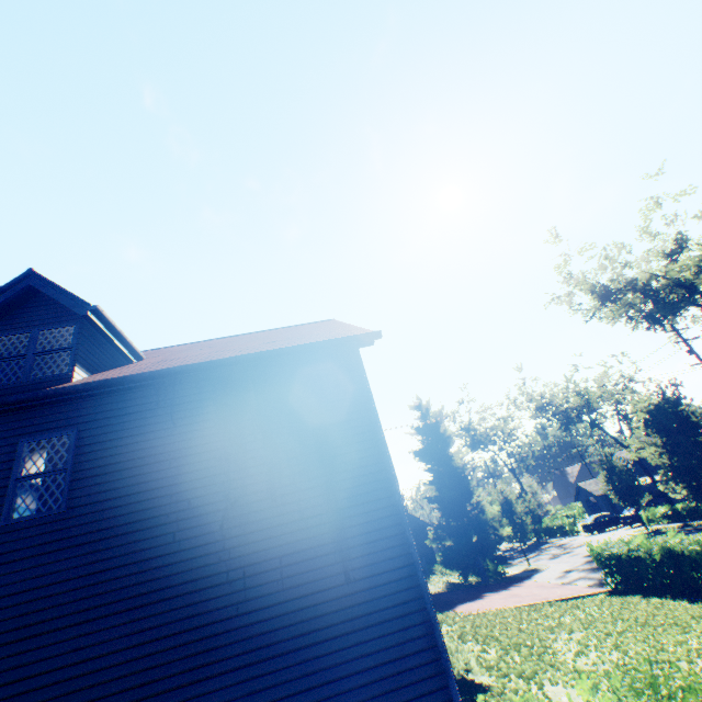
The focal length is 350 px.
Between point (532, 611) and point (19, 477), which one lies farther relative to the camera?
point (532, 611)

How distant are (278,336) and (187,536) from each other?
6434 mm

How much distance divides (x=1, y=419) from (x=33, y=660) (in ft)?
14.6

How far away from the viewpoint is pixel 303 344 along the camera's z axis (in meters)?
7.98

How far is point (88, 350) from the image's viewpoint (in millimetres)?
8742

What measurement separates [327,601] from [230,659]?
165 centimetres

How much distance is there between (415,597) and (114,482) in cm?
591

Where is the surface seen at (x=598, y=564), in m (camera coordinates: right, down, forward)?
(11.54, 9.95, 16.38)

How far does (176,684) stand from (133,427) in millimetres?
4398

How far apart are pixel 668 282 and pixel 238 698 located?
3489 cm

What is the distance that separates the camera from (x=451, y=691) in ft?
17.5

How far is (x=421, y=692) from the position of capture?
538 cm

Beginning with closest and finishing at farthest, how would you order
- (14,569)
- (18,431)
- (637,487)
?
(14,569)
(18,431)
(637,487)

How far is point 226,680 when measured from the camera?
17.5 ft

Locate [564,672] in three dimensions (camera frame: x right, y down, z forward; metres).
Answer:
(3.73, 5.64, 6.14)

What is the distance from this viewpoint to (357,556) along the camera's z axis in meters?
6.27

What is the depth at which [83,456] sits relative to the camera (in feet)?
22.7

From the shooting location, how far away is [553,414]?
3638cm

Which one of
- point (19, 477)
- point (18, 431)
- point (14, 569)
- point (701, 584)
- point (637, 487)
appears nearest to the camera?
point (14, 569)

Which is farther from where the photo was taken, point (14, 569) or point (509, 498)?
point (509, 498)

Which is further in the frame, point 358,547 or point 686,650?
point 686,650

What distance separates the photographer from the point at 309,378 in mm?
8039

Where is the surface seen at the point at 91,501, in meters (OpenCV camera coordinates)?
(-4.81, 2.80, 6.51)
